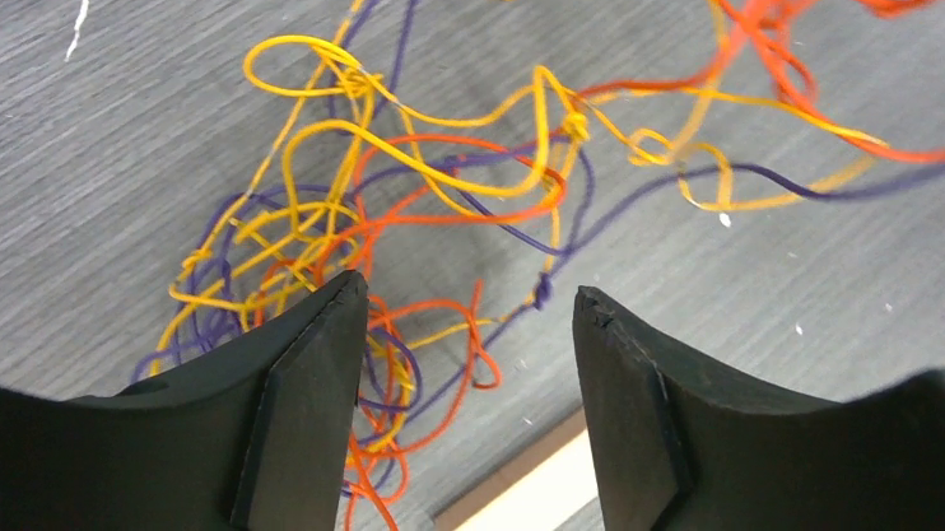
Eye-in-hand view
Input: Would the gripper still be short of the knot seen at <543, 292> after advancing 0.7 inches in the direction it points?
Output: Yes
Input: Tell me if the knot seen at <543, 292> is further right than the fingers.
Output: Yes
